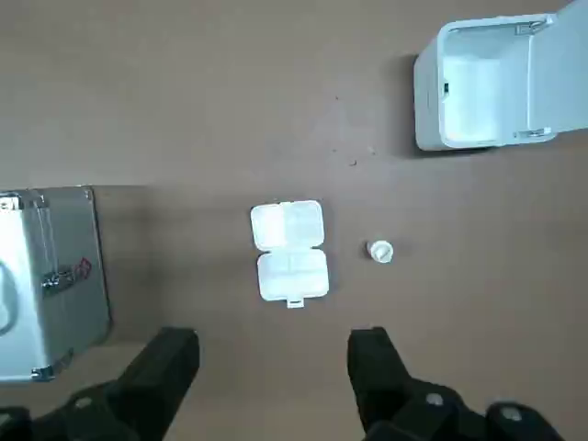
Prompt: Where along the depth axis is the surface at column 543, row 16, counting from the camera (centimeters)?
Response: approx. 41 centimeters

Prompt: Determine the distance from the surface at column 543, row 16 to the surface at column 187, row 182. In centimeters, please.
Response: approx. 52 centimeters

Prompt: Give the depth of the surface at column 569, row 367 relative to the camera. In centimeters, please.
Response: approx. 60 centimeters

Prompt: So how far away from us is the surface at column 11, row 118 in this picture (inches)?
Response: approx. 22 inches

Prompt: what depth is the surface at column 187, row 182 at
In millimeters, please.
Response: approx. 566 millimeters

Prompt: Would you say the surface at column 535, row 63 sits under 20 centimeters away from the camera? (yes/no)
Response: no

